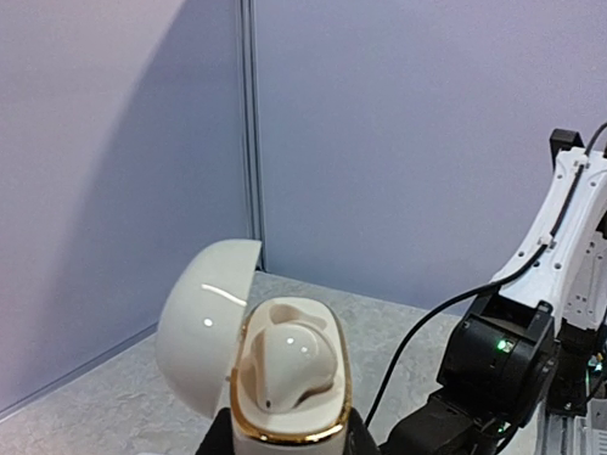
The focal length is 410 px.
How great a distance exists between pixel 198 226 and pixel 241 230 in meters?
0.16

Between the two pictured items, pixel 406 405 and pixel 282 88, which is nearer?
pixel 406 405

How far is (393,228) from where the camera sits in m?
0.90

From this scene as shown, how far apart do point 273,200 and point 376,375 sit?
548 millimetres

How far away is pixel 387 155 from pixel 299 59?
11.83 inches

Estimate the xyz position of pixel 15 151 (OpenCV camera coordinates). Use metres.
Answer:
(-0.439, -0.113, 0.517)

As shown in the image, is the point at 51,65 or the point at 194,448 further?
the point at 51,65

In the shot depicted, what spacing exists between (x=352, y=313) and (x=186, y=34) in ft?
2.24

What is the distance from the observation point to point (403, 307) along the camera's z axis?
0.86 metres

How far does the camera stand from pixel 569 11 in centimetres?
58.3

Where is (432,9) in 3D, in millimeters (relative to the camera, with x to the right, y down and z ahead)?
(260, -430, 717)

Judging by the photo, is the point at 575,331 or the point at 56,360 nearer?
the point at 575,331

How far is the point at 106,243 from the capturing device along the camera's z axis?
0.70m

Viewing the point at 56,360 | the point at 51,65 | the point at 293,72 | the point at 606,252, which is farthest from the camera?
the point at 293,72

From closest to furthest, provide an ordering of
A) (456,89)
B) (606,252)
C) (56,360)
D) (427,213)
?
(606,252), (56,360), (456,89), (427,213)

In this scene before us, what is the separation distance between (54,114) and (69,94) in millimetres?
46

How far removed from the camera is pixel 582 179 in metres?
0.32

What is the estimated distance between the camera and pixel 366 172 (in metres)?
0.90

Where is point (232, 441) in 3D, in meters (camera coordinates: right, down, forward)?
(-0.014, 0.045, 0.079)

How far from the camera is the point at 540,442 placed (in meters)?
0.47

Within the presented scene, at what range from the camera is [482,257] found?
817mm

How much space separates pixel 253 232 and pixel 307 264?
0.550 feet

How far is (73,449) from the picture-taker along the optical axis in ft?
1.53
